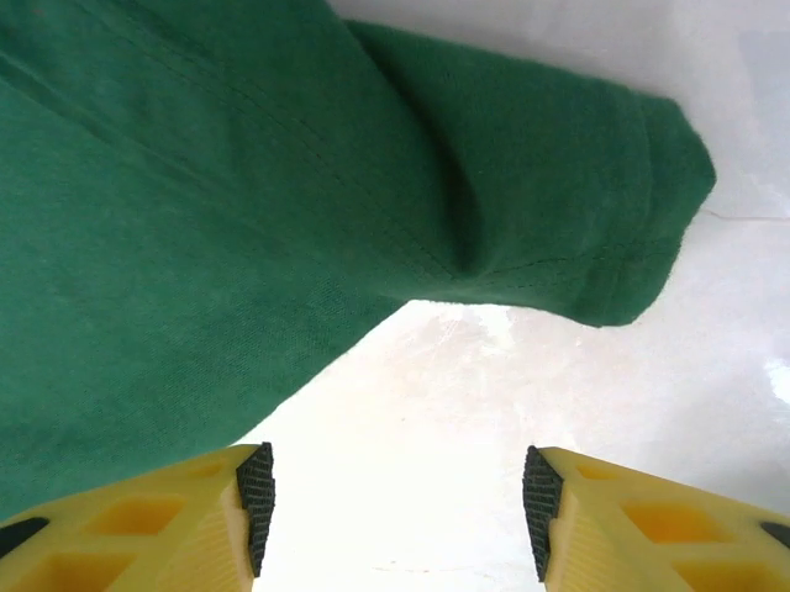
my fingertips and the sleeve @ (543, 185): how far apart?
A: 0.033 m
B: 0.108 m
C: 0.195 m
D: 0.059 m
D
